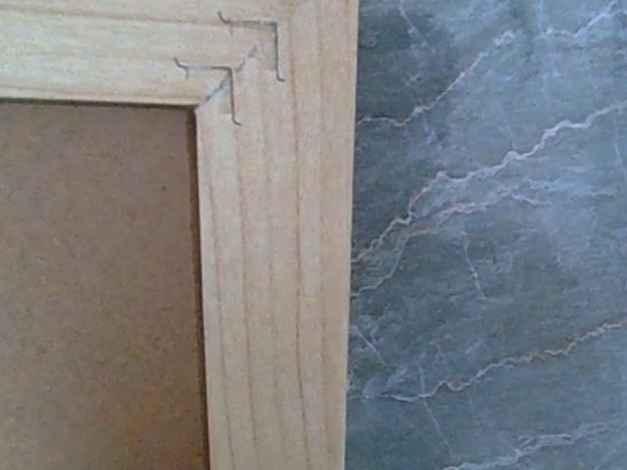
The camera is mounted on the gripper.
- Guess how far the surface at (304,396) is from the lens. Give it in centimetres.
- The surface at (304,396) sits about 8.9 centimetres away.
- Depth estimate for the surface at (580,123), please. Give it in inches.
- Roughly 3.8 inches from the viewpoint.
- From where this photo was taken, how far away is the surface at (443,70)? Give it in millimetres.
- 97 millimetres from the camera.
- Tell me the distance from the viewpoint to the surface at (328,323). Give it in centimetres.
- That's 8.6 centimetres.
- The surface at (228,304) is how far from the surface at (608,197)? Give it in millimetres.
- Roughly 63 millimetres.
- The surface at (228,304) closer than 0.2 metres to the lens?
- Yep
